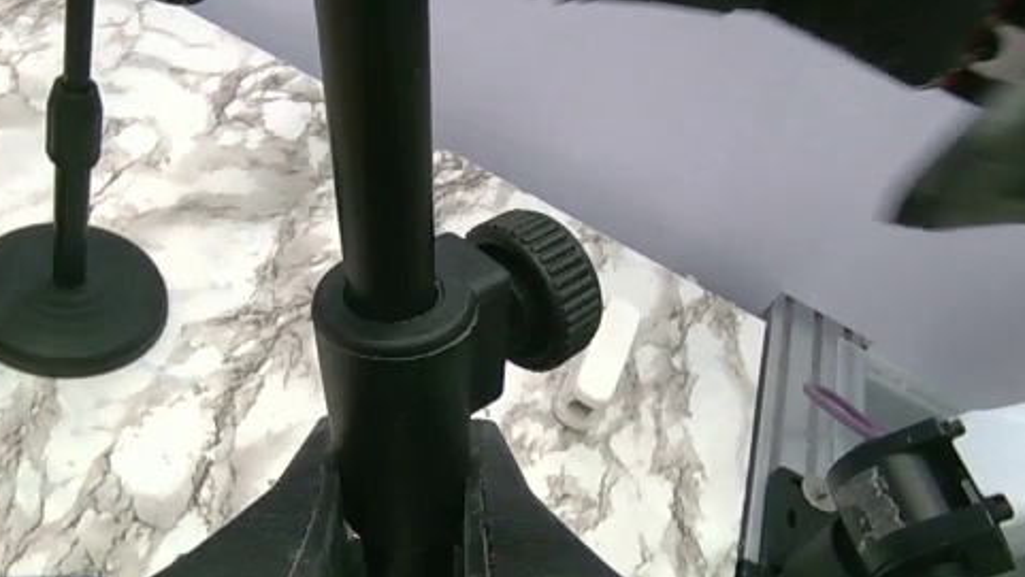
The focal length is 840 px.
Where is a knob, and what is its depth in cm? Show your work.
Position in the image: (557, 286)
Edge pixels: (516, 210), (567, 359)
Size in the image = √((567 − 516)² + (359 − 210)²) = 157 px
Physical size ≈ 2.1 cm
Depth = focal length × physical size / size in the image = 840 × 2.1 / 157 = 11.2 cm
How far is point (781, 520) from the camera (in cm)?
56.3
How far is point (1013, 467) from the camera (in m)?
0.401
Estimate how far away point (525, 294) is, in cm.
10.8
